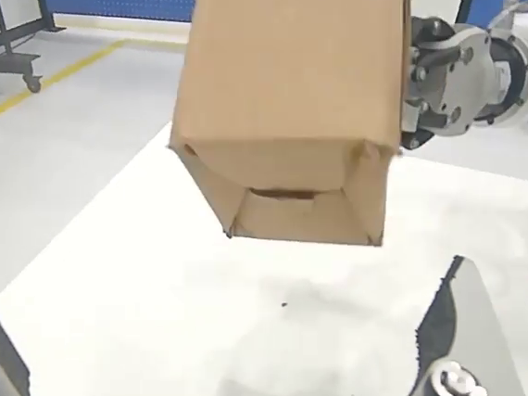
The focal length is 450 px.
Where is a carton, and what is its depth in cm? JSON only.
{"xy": [291, 92], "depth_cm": 15.0}
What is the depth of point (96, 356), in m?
0.372
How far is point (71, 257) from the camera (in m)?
0.468
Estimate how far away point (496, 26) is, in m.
0.327
